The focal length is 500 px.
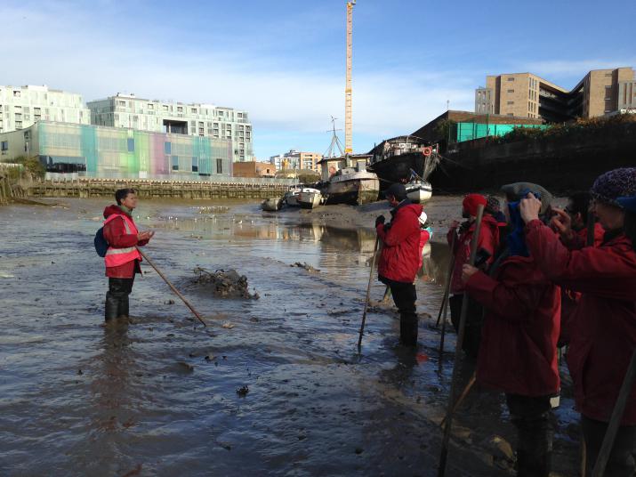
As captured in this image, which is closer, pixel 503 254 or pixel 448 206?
pixel 503 254

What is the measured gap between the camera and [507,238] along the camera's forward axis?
313 centimetres

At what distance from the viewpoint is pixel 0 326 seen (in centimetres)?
681

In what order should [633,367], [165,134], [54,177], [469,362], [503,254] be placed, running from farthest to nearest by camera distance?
[165,134]
[54,177]
[469,362]
[503,254]
[633,367]

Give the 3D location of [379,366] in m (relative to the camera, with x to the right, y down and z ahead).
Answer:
(0.70, 1.46, 5.74)

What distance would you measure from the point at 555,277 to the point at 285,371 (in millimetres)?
3575

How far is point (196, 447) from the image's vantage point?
12.5ft

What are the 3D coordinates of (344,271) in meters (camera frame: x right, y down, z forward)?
(0.70, 0.87, 13.17)

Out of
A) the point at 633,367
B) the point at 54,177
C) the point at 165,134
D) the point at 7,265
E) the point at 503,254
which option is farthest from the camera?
the point at 165,134

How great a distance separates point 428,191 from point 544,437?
2873cm

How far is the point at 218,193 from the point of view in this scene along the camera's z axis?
211 ft

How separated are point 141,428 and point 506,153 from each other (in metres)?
33.6

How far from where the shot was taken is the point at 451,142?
4416 cm

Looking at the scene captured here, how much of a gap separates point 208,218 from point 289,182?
126 feet

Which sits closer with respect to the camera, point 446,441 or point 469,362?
point 446,441

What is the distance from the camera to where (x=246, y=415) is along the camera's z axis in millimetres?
4371

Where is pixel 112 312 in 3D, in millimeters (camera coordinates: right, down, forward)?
(-2848, 1029, 6961)

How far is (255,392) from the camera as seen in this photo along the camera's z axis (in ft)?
16.0

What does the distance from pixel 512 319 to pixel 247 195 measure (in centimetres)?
6503

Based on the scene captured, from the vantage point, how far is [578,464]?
12.0ft

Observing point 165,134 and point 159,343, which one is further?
point 165,134

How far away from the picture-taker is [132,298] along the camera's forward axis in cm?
887

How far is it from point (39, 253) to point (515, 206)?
1489 centimetres
